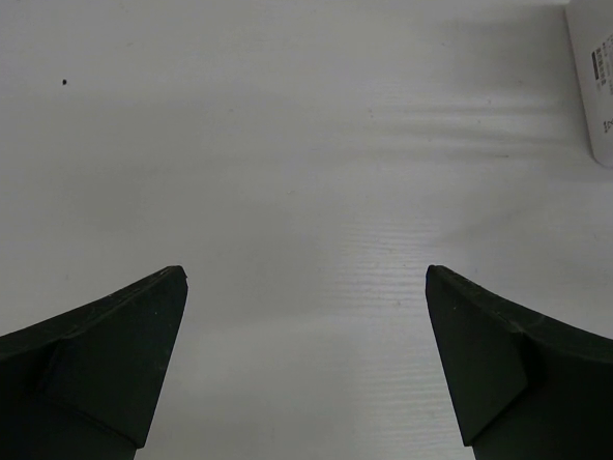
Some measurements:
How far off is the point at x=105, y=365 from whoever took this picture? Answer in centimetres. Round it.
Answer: ~10 centimetres
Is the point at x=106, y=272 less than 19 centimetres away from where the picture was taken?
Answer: No
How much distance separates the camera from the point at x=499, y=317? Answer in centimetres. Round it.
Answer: ~9 centimetres
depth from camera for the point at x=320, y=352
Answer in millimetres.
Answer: ~248 millimetres
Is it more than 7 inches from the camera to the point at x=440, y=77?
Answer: Yes
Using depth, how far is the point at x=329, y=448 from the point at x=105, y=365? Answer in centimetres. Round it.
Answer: ~18 centimetres
